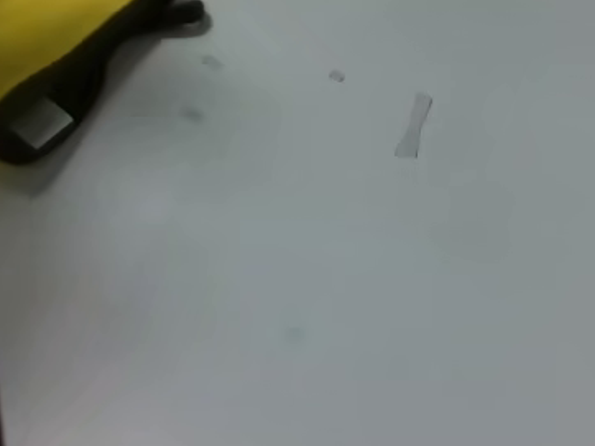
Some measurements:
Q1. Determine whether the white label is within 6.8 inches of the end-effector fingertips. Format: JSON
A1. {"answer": false}

